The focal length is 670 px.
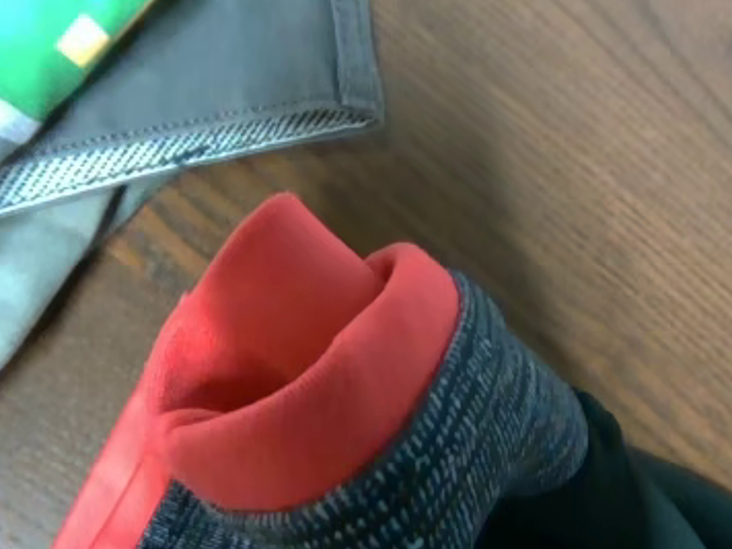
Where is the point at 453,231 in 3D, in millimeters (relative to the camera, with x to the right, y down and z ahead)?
(32, -16, 243)

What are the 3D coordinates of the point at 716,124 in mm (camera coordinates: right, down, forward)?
(160, -69, 297)

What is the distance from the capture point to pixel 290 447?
0.077 m

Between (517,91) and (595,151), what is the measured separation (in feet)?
0.134

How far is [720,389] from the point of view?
0.258 m

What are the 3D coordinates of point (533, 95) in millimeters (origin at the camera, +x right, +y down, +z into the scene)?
(68, -72, 270)

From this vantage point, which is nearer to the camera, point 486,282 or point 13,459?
point 13,459

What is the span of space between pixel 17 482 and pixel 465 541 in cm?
15.3

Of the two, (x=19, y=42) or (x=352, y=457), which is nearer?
(x=352, y=457)

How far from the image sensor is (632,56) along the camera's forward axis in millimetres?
293

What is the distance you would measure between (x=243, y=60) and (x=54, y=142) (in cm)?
4.8

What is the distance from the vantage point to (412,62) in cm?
25.7

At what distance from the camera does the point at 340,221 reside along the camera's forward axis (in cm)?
23.1

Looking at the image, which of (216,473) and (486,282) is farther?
(486,282)

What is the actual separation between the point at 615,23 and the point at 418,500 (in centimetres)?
28.2

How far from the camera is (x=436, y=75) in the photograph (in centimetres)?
25.9

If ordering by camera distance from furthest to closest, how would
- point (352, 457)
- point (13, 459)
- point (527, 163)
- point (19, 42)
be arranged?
point (527, 163) → point (13, 459) → point (19, 42) → point (352, 457)

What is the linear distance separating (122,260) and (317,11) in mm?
94

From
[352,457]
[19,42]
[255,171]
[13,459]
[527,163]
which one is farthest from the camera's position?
[527,163]

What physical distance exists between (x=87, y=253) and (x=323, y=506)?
0.157 metres

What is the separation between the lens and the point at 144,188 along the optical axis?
207mm

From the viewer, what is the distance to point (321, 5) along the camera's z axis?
17.2 centimetres

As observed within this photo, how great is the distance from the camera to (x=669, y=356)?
0.837 ft
